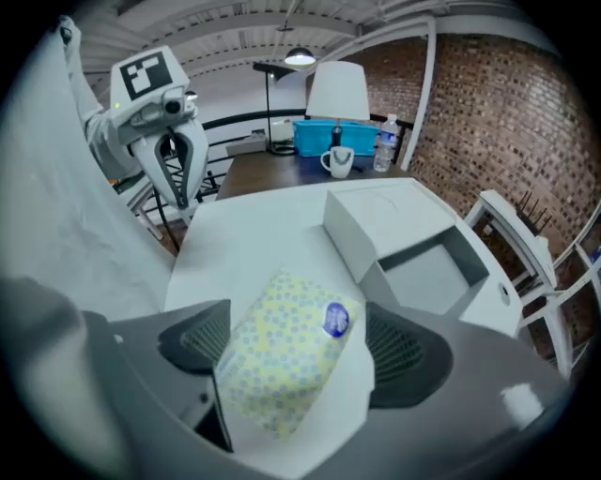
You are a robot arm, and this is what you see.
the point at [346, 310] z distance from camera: 111 mm.
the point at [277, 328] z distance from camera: 98 mm.
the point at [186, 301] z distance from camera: 181 mm.
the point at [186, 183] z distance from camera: 133 mm.
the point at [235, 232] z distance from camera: 285 mm.
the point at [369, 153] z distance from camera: 665 mm.
